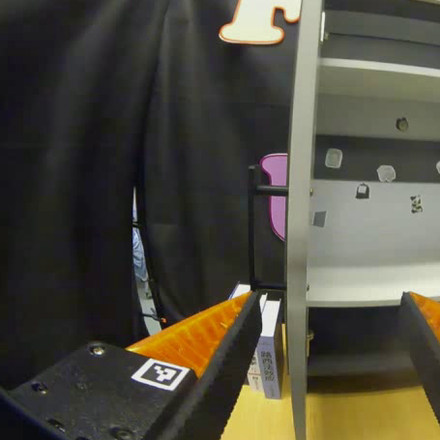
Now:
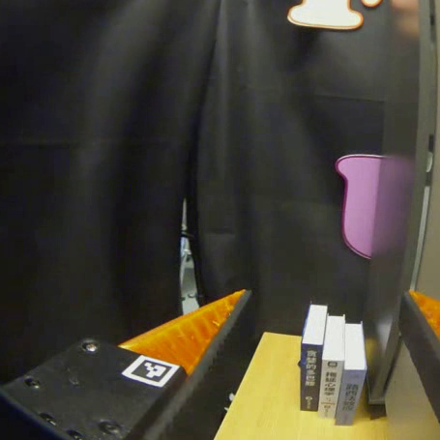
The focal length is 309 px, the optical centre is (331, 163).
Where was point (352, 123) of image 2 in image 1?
[275, 127]
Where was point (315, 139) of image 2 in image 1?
[244, 142]
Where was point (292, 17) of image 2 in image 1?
[223, 35]
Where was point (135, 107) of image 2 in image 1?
[91, 118]
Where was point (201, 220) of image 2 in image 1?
[149, 213]
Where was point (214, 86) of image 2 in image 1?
[157, 97]
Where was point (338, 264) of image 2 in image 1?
[267, 250]
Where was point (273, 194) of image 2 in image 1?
[209, 190]
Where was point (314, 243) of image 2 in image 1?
[247, 233]
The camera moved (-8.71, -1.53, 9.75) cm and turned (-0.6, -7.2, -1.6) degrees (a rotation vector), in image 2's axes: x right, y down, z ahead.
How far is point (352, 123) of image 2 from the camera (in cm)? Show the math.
In image 1: (275, 127)
Lens distortion: too large to triangulate
Estimated depth ~ 65.8 cm
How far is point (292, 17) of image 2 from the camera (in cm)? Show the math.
In image 1: (223, 35)
Lens distortion: too large to triangulate
Estimated depth ~ 63.1 cm
